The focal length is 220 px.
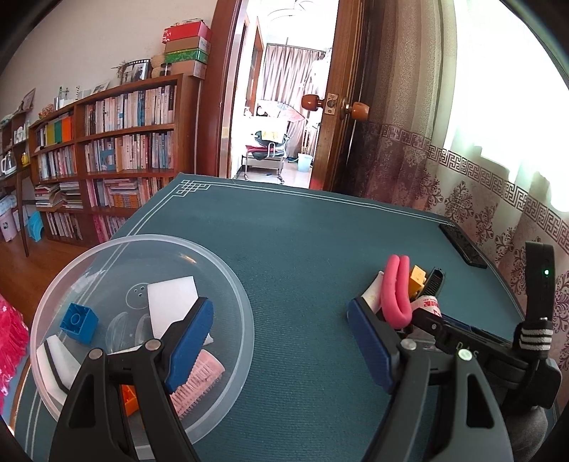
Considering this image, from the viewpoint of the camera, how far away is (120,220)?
1.145m

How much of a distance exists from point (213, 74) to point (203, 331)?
1.264m

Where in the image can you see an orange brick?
(130,397)

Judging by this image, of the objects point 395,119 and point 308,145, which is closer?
point 395,119

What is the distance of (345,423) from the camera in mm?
120

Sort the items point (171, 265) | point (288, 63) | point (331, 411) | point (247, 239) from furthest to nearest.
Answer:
1. point (288, 63)
2. point (247, 239)
3. point (171, 265)
4. point (331, 411)

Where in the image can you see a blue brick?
(78,322)

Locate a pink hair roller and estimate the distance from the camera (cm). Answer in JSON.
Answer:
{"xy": [202, 380], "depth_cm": 12.0}

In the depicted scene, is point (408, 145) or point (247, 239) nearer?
point (247, 239)

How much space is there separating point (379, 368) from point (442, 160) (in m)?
0.628

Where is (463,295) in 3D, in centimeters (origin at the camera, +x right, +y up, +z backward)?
(29.4, -8.4, -25.0)

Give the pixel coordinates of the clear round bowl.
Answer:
(245, 313)

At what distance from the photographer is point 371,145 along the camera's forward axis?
0.677m

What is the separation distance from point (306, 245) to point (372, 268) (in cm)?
9.8

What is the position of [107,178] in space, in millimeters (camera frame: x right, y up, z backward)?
(-1075, 399, -1004)

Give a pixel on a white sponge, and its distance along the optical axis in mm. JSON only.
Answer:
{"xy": [170, 302], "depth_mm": 159}

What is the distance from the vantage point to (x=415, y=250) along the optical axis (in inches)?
13.43

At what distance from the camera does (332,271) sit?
0.268 metres

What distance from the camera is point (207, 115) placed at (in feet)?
3.312

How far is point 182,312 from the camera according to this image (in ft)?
0.508

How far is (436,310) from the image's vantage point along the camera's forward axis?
17.7cm

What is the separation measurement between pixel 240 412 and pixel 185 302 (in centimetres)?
9.9
